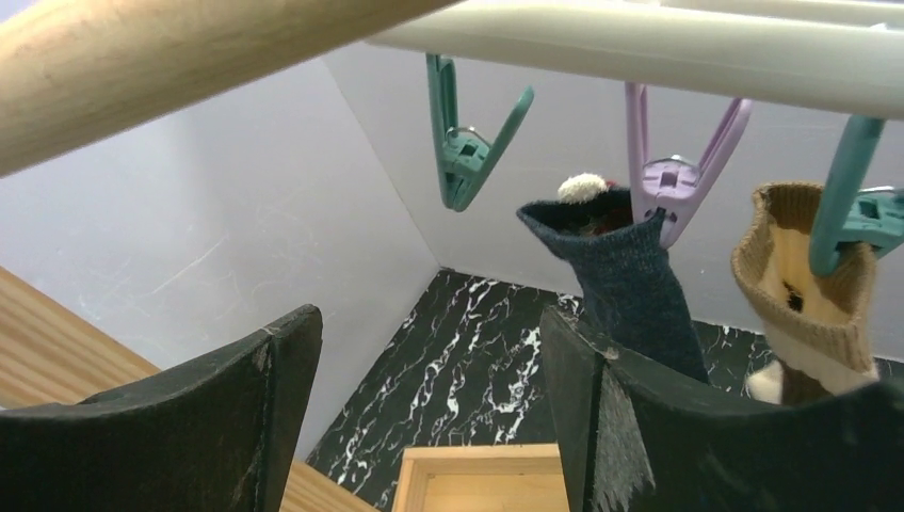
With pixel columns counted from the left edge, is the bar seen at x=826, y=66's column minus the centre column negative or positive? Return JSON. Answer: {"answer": "positive"}
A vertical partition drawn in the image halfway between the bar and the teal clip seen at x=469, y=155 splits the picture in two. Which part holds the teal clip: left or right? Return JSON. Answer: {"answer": "left"}
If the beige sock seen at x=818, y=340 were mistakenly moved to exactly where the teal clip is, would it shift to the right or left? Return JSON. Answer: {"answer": "left"}
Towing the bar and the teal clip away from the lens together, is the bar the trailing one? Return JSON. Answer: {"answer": "yes"}
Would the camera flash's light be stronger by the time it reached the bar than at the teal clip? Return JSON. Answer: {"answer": "yes"}
